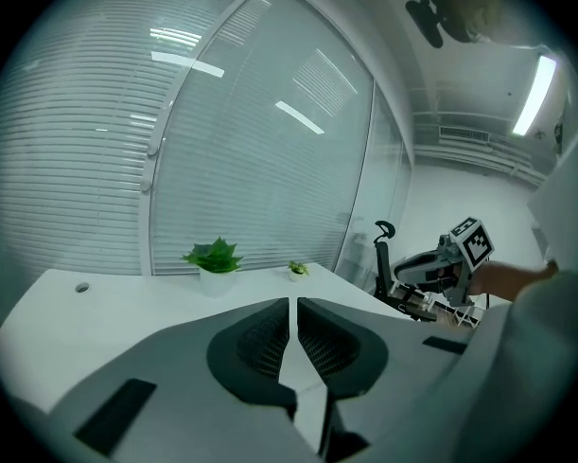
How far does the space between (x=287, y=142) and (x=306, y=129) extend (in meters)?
0.137

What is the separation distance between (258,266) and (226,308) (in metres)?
0.287

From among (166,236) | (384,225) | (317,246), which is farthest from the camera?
(384,225)

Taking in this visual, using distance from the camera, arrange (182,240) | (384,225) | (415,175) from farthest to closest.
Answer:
(415,175)
(384,225)
(182,240)

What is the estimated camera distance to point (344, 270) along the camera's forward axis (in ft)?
4.014

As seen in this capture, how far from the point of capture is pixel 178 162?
346 millimetres

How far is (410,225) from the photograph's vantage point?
232.9 cm

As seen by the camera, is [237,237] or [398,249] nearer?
[237,237]

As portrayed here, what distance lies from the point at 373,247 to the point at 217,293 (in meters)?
1.728

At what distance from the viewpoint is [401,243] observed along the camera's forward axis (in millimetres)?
2430

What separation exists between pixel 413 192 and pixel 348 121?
8.655 ft

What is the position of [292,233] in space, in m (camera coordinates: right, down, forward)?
(0.019, 0.009, 0.710)

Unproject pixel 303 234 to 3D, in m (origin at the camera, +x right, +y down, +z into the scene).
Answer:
(0.076, 0.015, 0.761)

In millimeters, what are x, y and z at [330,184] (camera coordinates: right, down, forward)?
(241, -275, 786)

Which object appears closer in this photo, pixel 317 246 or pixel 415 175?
pixel 317 246

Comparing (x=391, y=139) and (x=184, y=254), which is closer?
(x=184, y=254)

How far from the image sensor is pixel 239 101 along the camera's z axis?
0.387 meters

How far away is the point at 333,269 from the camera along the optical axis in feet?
3.530

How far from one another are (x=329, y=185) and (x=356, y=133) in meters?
0.461

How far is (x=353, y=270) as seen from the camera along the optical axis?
1.368 metres

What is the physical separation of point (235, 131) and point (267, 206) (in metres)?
0.311

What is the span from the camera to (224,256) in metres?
0.363

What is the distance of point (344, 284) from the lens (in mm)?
658
